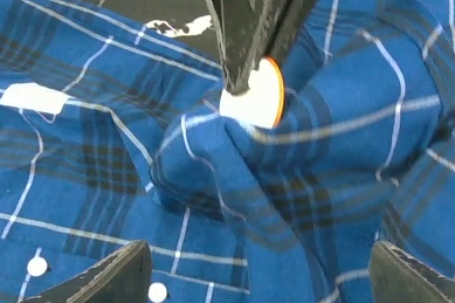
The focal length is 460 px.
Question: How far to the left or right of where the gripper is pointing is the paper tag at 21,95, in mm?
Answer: left: 174 mm

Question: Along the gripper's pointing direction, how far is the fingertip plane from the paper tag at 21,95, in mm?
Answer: approx. 187 mm

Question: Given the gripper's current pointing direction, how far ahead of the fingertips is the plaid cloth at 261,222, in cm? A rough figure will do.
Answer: approx. 5 cm

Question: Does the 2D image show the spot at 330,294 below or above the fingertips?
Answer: below

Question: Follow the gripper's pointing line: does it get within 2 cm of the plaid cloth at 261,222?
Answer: no

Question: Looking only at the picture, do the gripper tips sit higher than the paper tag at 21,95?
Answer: no

